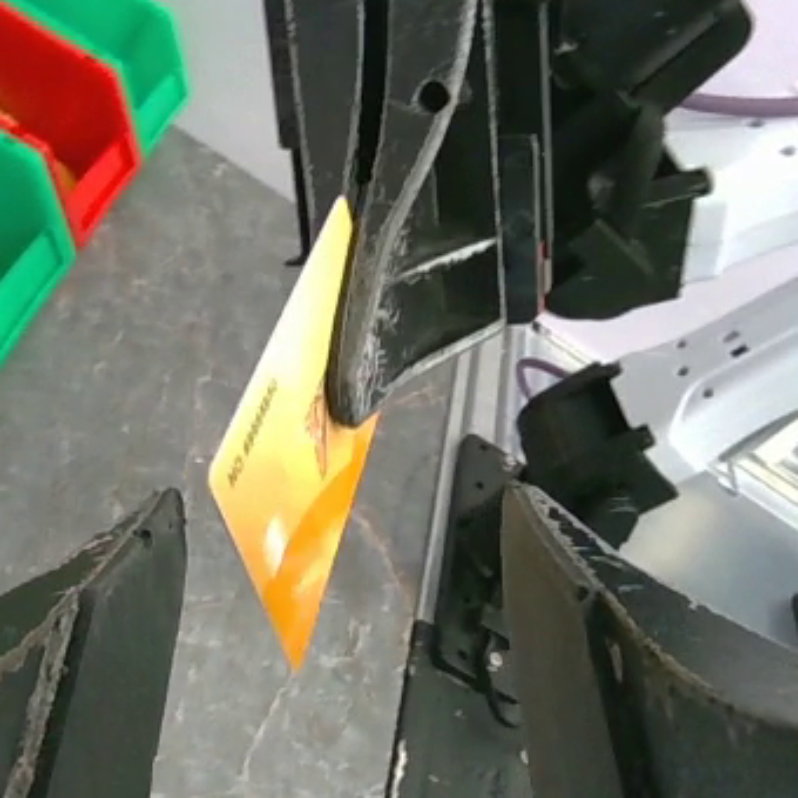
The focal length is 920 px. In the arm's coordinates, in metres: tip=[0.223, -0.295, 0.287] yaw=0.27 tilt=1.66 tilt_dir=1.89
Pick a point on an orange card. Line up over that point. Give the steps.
Orange card: at (287, 468)
Spot straight below the gripper: (270, 589)
Gap right in the picture ≈ -0.002 m
Gap up in the picture ≈ 0.021 m
Picture right, in the arm's axes = (cos(yaw), sin(yaw)) = (cos(0.27), sin(0.27)) = (0.964, 0.267)
Picture up, in the arm's axes = (-sin(yaw), cos(yaw)) = (-0.267, 0.964)
Move = gap right × picture right + gap up × picture up = -0.002 × (0.964, 0.267) + 0.021 × (-0.267, 0.964) = (-0.008, 0.020) m
Goal = tip + move = (0.223, -0.295) + (-0.008, 0.020) = (0.215, -0.275) m
Length of the move = √((-0.008)² + 0.020²) = 0.022 m
Lined up before the move (within 0.02 m)? 0.022 ≥ 0.02, so no
